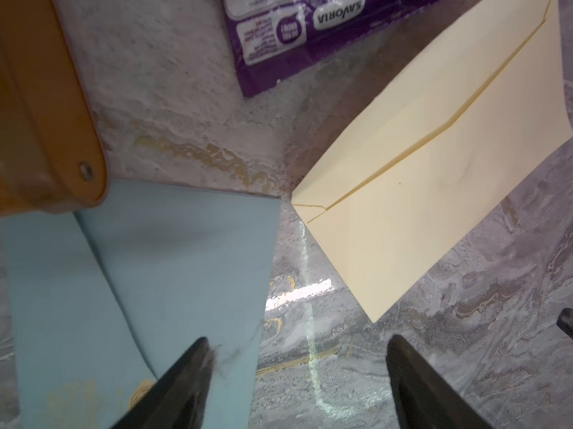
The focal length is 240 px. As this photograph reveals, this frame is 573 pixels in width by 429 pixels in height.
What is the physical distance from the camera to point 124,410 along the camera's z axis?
13.9cm

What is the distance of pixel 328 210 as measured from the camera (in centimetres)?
14.0

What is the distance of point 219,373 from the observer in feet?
0.491

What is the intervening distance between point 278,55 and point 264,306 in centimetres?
12.5

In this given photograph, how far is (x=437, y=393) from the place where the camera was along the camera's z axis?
0.209 feet

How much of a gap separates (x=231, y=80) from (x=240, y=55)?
11 mm

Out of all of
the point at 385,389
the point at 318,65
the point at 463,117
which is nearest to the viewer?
the point at 318,65

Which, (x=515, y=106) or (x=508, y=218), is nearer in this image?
(x=515, y=106)

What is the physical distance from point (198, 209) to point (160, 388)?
7.1 centimetres

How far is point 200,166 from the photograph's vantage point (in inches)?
4.61

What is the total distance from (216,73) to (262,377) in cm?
16.8

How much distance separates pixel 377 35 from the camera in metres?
0.124

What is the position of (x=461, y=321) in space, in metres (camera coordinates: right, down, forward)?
(0.158, 0.090, 0.209)

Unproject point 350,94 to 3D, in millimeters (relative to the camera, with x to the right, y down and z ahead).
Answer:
(35, -61, 128)

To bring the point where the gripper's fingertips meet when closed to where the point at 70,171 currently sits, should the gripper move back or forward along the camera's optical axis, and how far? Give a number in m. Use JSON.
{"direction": "back", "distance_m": 0.018}

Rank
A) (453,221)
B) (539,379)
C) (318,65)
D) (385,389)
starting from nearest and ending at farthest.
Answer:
1. (318,65)
2. (453,221)
3. (385,389)
4. (539,379)

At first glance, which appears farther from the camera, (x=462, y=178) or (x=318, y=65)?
(x=462, y=178)

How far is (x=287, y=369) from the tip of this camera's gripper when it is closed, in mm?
85

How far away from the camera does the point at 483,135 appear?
0.159 meters

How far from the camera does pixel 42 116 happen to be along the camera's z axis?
2.77 inches

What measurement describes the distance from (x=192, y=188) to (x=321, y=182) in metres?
0.067

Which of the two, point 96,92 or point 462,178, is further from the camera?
point 462,178

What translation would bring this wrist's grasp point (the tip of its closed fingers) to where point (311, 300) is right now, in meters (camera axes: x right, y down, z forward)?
(0.010, 0.003, 0.059)

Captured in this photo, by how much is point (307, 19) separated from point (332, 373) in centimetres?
20.3

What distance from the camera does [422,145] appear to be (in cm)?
14.7

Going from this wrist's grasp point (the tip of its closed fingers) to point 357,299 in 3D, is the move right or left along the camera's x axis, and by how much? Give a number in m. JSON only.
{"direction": "right", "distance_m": 0.043}

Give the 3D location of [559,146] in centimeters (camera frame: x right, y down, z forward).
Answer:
(22.8, -5.4, 18.6)
